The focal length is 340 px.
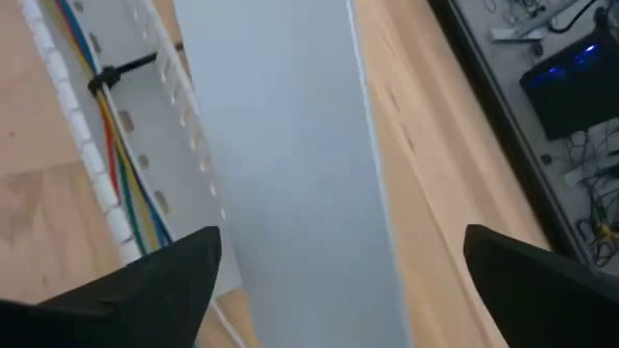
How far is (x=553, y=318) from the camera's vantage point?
0.072 m

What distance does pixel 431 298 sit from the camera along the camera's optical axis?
0.242 metres

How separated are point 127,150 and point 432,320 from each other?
0.741 feet

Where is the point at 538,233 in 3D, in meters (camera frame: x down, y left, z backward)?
(0.060, -0.228, -0.332)

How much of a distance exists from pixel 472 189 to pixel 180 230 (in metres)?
0.253

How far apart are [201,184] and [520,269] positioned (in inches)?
6.34

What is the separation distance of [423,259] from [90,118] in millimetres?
234

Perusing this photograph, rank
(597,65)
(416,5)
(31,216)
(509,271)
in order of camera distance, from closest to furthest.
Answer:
(509,271)
(31,216)
(416,5)
(597,65)

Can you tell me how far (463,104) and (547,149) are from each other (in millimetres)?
2065

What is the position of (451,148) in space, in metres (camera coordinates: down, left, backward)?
(-0.024, -0.132, -0.312)

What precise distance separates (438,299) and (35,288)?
0.239 metres

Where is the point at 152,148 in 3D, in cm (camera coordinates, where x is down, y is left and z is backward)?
(-1.4, 8.8, -18.8)

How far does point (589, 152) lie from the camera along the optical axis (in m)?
2.072

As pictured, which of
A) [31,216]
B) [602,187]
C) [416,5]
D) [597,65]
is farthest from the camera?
[602,187]

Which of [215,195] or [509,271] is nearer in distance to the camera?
[509,271]

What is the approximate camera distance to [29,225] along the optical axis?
0.152 meters

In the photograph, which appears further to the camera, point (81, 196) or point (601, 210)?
point (601, 210)

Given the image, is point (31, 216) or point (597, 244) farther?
point (597, 244)

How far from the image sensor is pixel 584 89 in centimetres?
185.4

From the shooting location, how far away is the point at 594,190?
2036 millimetres

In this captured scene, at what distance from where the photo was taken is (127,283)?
0.064 m

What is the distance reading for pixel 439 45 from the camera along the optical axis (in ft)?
1.191

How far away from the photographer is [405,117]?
0.297m
